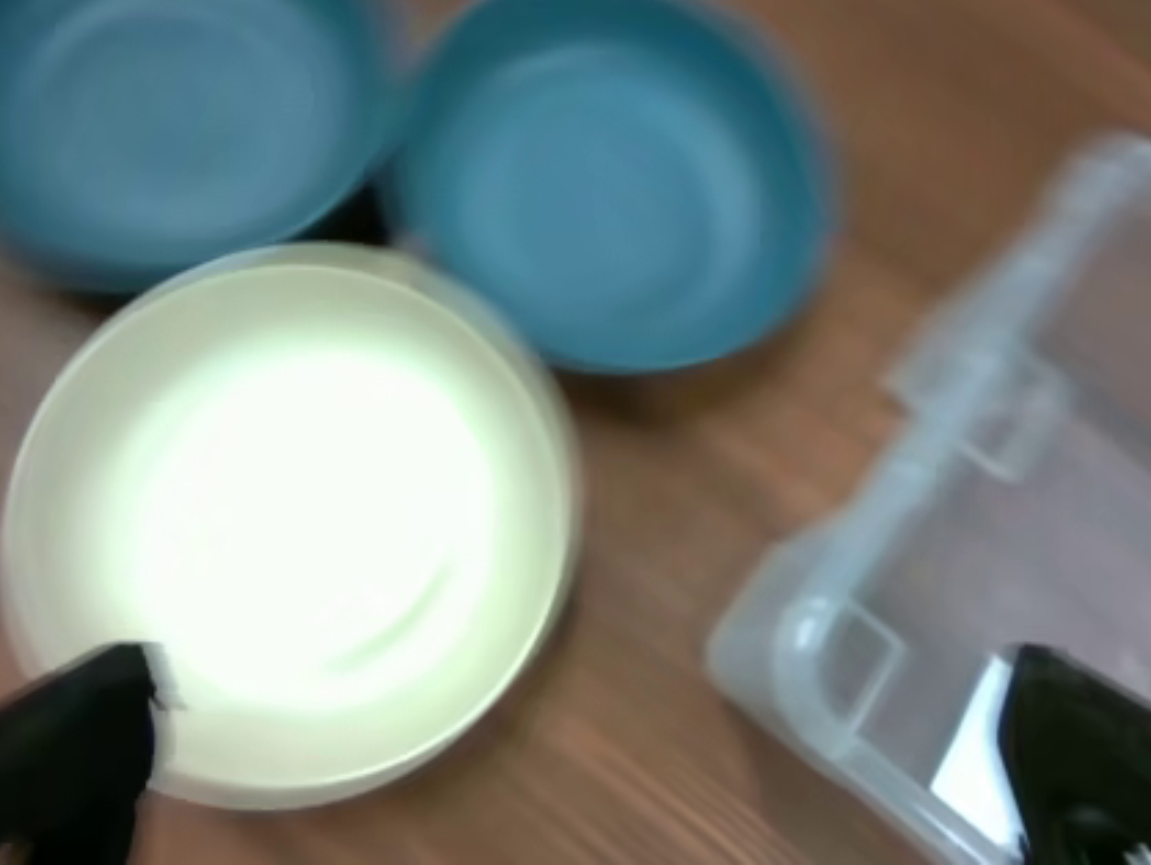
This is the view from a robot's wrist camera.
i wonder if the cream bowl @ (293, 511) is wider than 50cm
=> No.
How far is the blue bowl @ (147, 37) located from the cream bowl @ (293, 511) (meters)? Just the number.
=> 0.239
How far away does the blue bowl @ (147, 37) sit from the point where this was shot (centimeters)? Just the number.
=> 42.2
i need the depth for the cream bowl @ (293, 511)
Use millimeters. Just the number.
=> 373
